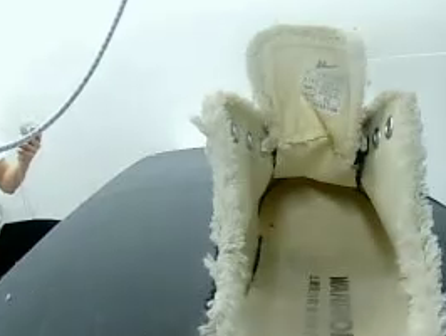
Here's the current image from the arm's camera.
Tell me if the surface at (289, 121) is nearer to the camera than 20 centimetres. Reply YES or NO. YES
Would the surface at (390, 47) be more than 280 centimetres from the camera in this shot? Reply YES or NO. NO
The surface at (282, 6) is how far from the surface at (390, 47)? 47.2 centimetres
For the surface at (282, 6) and the surface at (63, 318), whose distance to the camera is larger? the surface at (282, 6)
Give the depth of the surface at (191, 222) relative to the camera. 29.6 centimetres
Need to know if the surface at (220, 145) is further from the camera than the surface at (220, 294). Reply YES or NO. YES
Can you estimate how far the surface at (220, 145) is from the surface at (63, 318)? 14.1 centimetres
